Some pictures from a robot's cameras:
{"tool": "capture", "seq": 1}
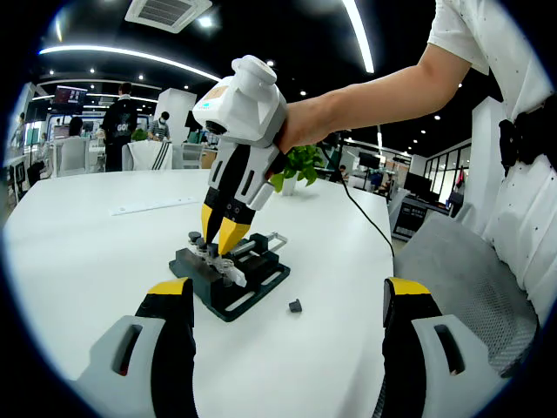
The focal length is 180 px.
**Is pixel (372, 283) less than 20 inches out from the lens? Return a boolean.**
true

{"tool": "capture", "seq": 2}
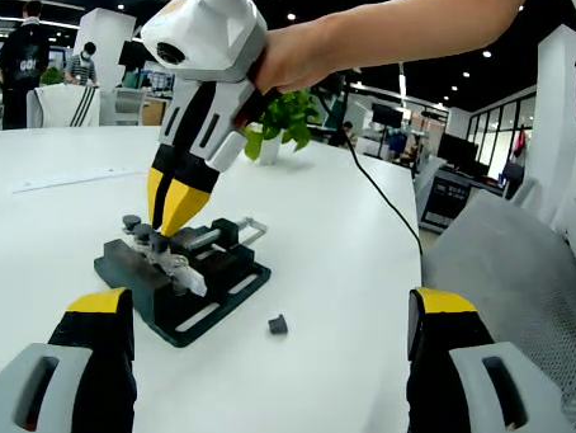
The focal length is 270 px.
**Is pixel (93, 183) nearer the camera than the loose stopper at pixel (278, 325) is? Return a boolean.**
false

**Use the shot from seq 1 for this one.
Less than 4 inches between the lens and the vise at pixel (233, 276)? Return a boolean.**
false

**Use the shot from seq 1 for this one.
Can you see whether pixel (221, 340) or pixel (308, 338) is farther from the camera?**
Of pixel (221, 340) and pixel (308, 338), the one sitting further away is pixel (308, 338).

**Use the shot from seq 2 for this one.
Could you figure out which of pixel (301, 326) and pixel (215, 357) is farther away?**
For pixel (301, 326) versus pixel (215, 357), the deeper object is pixel (301, 326).

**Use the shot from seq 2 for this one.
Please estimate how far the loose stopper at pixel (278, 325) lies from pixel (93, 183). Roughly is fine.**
As the crow flies, the loose stopper at pixel (278, 325) to pixel (93, 183) is 17 inches.

